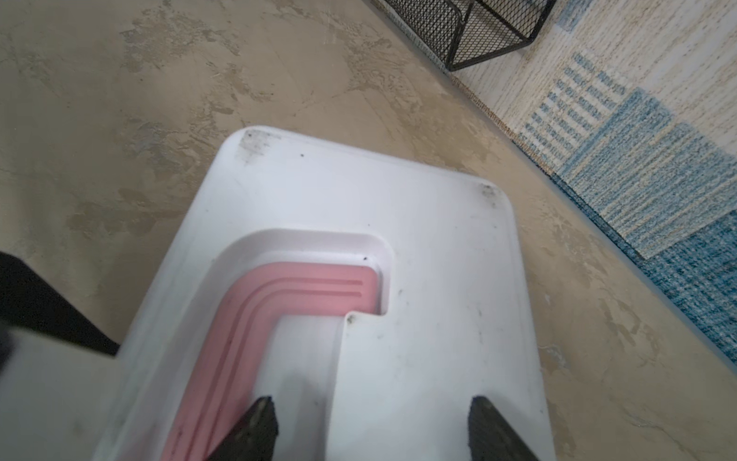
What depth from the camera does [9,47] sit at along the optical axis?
0.319 m

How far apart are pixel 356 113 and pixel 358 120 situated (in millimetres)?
12

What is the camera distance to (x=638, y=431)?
0.233 metres

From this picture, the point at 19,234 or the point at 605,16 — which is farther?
the point at 605,16

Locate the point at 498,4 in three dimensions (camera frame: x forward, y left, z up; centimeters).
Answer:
(36.4, -14.7, 23.9)

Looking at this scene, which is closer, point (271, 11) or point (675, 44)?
point (675, 44)

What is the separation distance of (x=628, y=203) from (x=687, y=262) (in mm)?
75

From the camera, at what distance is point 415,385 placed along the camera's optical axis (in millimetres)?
100

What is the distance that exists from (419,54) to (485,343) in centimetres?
44.7

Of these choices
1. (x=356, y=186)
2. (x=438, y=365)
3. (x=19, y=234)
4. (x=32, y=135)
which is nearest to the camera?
(x=438, y=365)

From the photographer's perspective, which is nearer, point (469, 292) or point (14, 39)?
point (469, 292)

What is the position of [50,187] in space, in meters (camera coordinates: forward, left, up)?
(0.251, 0.249, 0.031)

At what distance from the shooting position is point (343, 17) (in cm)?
47.7

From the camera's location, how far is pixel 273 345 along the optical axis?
11.2 centimetres

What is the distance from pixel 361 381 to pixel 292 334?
0.032 meters

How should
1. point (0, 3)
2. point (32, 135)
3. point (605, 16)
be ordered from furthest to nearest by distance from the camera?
point (0, 3) > point (605, 16) > point (32, 135)

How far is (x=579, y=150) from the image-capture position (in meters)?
0.364

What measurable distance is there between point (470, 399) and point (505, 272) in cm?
5.1

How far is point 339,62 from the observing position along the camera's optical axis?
41.3cm

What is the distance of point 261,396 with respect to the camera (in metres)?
0.094

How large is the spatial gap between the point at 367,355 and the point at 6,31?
1.598 feet

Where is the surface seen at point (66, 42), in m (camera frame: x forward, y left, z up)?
(0.339, 0.315, 0.183)

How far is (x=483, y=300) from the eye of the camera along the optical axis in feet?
0.394
